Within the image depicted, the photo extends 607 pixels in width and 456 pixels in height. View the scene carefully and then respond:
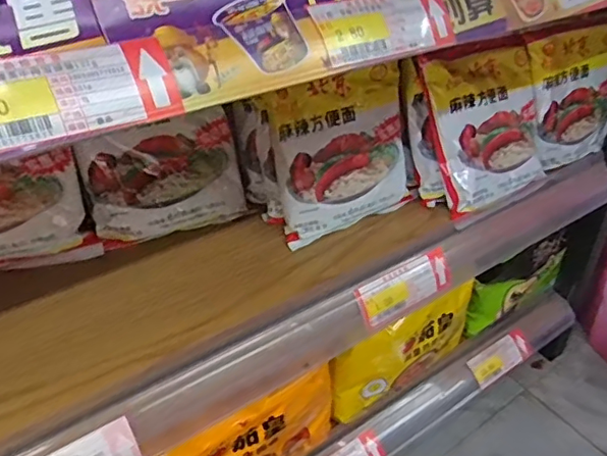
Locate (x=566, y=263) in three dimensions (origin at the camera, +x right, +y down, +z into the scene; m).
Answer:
(0.376, 0.051, 0.801)

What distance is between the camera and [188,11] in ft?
0.93

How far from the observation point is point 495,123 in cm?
55.0

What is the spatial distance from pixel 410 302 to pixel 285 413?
144mm

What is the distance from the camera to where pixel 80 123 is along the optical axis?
25.2 centimetres

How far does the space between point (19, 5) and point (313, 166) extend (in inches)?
11.26

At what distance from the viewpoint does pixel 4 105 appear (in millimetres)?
241

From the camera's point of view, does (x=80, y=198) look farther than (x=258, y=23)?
Yes

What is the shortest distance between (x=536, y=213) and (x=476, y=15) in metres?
0.30

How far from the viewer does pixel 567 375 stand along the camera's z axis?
0.84m

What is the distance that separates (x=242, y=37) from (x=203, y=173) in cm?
24.8

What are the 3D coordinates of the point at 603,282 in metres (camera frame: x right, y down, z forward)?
(0.433, 0.078, 0.804)

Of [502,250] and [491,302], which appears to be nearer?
[502,250]

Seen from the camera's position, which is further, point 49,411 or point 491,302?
point 491,302

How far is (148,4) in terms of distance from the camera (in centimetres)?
27.5

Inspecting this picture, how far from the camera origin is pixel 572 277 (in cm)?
81.2

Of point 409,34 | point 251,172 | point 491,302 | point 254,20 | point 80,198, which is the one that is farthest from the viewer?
point 491,302

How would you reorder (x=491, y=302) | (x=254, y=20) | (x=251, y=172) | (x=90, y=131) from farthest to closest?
1. (x=491, y=302)
2. (x=251, y=172)
3. (x=254, y=20)
4. (x=90, y=131)

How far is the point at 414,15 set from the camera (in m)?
0.34

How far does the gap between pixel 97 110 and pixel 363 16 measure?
5.97 inches

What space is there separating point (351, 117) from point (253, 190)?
11.7cm

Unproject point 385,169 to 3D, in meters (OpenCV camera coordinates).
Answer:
(0.078, -0.055, 0.544)

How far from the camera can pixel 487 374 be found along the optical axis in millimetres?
693
